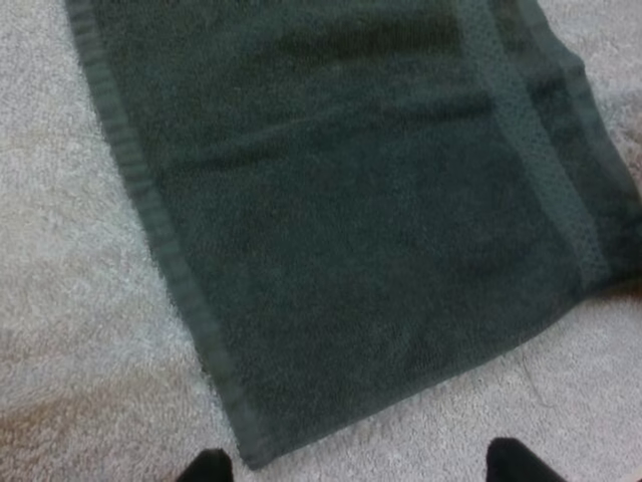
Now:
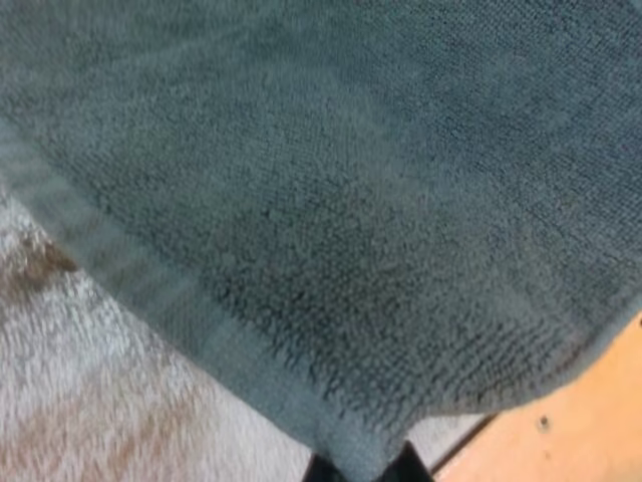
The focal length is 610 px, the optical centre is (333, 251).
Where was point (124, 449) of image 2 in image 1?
out of view
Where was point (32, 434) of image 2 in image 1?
out of view
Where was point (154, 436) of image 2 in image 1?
out of view
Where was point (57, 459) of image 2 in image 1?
out of view
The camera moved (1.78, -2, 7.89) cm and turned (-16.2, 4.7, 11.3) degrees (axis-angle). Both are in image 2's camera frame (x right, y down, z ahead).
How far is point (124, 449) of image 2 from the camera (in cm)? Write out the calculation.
Match in image 1: out of view, so can't triangulate
Depth by eye ≈ 23.3 cm
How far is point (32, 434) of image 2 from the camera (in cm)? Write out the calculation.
Match in image 1: out of view, so can't triangulate
Depth by eye ≈ 22.4 cm
